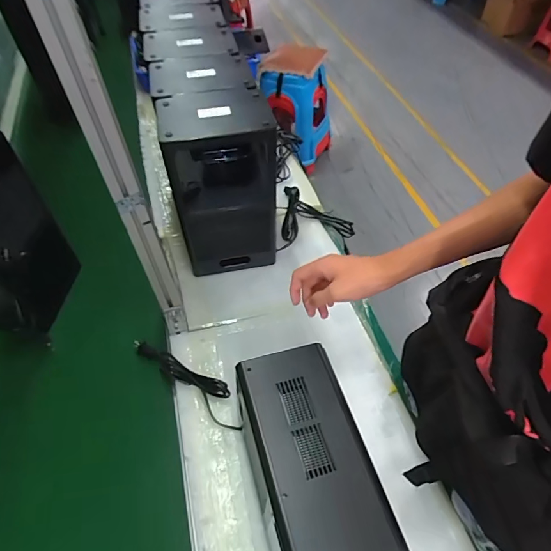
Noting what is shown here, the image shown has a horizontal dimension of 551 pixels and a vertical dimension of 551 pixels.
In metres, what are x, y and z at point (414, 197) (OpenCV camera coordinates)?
(0.817, -0.456, 2.313)

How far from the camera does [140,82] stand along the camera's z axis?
1427 millimetres

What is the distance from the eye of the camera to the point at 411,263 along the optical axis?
0.472 metres

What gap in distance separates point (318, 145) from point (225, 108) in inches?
65.86

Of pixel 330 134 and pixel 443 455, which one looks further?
pixel 330 134

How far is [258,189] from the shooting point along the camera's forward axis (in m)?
1.138

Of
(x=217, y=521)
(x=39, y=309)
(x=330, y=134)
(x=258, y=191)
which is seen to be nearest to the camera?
(x=217, y=521)

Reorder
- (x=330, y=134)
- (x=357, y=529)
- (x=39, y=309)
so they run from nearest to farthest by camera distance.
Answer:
1. (x=357, y=529)
2. (x=39, y=309)
3. (x=330, y=134)

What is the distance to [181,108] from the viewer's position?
2.233ft

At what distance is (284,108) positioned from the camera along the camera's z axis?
2.050 metres

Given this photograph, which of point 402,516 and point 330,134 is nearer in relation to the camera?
point 402,516

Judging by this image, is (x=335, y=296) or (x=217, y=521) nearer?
(x=335, y=296)

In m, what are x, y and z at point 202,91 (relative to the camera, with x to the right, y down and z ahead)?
(-0.133, -0.333, 0.713)

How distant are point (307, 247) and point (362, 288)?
47.0 cm

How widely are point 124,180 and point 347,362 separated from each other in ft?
1.706

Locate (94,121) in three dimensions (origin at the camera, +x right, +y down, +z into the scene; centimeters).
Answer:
(-23.2, -19.7, 50.5)

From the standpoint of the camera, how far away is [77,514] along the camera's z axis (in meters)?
1.006

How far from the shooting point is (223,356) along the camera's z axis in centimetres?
78.4

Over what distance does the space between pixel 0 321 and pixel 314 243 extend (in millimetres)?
705

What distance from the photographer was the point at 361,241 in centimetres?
209.8

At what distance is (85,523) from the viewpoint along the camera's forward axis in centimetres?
103.1

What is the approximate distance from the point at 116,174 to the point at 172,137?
12.1 cm

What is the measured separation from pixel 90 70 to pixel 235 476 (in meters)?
0.614
